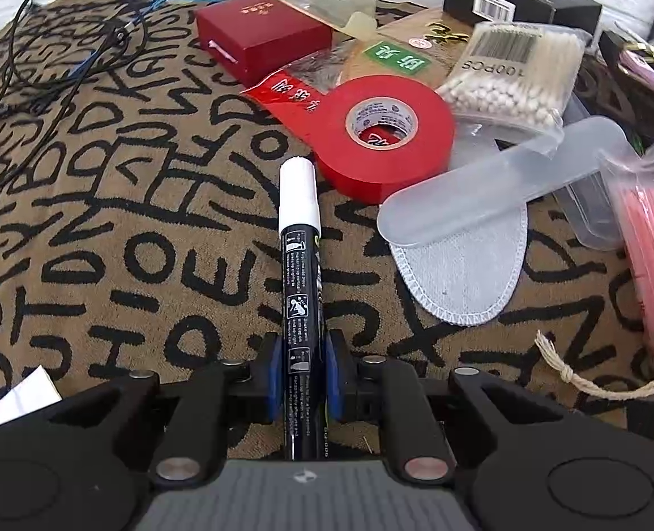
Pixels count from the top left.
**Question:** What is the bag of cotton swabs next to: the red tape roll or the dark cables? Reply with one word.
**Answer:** Tape

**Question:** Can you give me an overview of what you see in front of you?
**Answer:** I see a brown cloth printed with black letters, with a variety of small items scattered on it. A marker with a white cap stands out between the jaws of my gripper, and beyond it are a roll of red tape, a bag of cotton swabs, a translucent plastic case and a dark red box. Some dark cables lie at the upper left.

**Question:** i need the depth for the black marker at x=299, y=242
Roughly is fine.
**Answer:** From where the picture was taken, the black marker at x=299, y=242 is about 150mm away.

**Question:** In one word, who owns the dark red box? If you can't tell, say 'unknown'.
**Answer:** Unknown

